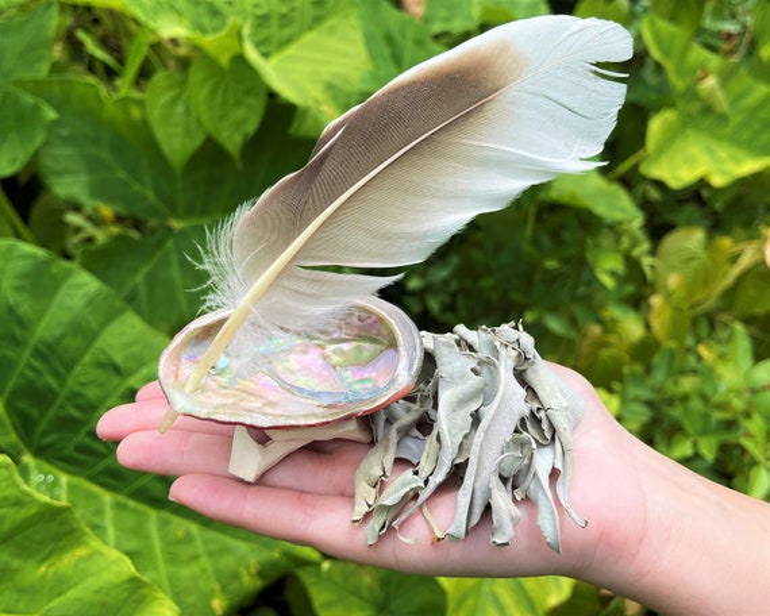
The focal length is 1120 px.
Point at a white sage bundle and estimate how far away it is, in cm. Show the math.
Location: (474, 438)
Edge pixels: (355, 522), (555, 378)
Apparent span = sqrt((555 - 355)^2 + (522 - 378)^2) = 246 px
Real span: about 8.0 cm
Depth = focal length * real span / apparent span = 1120 * 8.0 / 246 = 36.4 cm
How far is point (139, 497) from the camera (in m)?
0.431
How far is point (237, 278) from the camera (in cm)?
36.3
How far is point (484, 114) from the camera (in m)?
0.339
